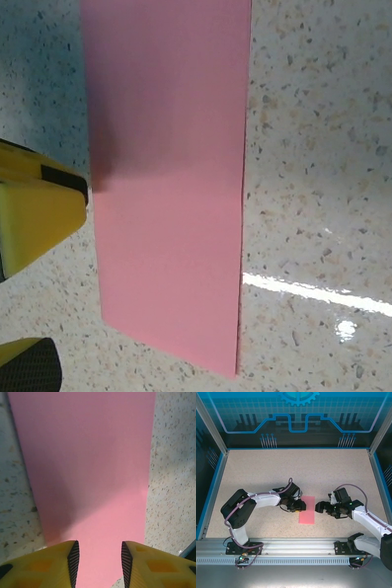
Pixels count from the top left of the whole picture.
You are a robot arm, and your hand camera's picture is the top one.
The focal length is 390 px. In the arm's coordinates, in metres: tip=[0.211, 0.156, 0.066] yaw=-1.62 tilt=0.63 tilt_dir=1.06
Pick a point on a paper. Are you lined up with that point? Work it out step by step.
Paper: at (168, 170)
Where the gripper would land if lowered straight down: (332, 281)
Error right in the image: about -0.079 m
Error up in the image: about 0.037 m
Image right, in the arm's axes = (cos(yaw), sin(yaw)) = (cos(-1.62), sin(-1.62)) = (-0.049, -0.999)
Image up, in the arm's axes = (-sin(yaw), cos(yaw)) = (0.999, -0.049)
Move = error right * image right + error up * image up = -0.079 * (-0.049, -0.999) + 0.037 * (0.999, -0.049) = (0.041, 0.077) m
Target = tip + move = (0.211, 0.156) + (0.041, 0.077) = (0.252, 0.233) m
Length of the move = sqrt(0.041^2 + 0.077^2) = 0.087 m
Lined up (within 0.02 m)? 0.087 >= 0.02, so no
